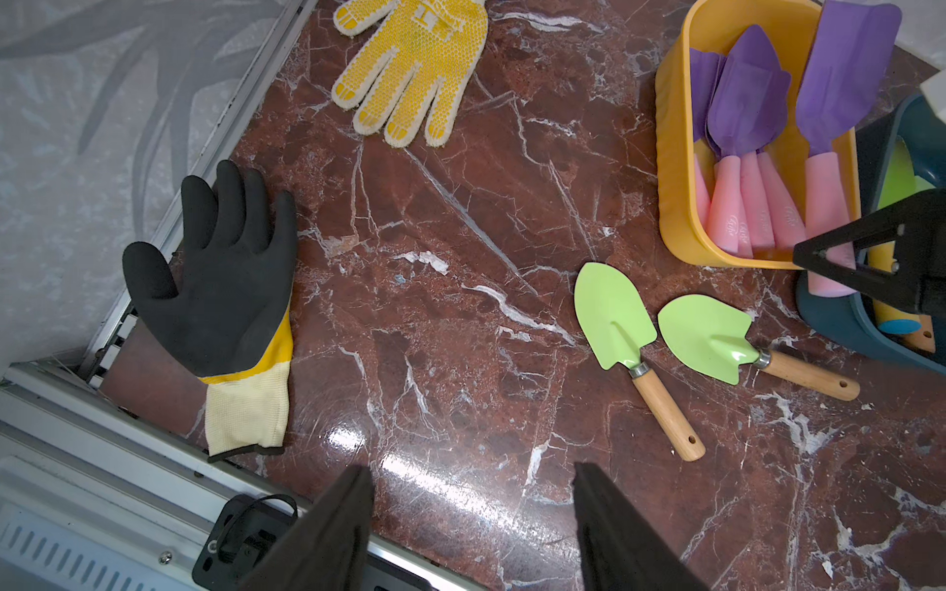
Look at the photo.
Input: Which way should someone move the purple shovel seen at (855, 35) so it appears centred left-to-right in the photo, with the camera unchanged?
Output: Left
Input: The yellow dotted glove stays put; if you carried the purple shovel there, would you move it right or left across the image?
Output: Left
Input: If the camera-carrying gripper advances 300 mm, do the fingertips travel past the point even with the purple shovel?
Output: Yes
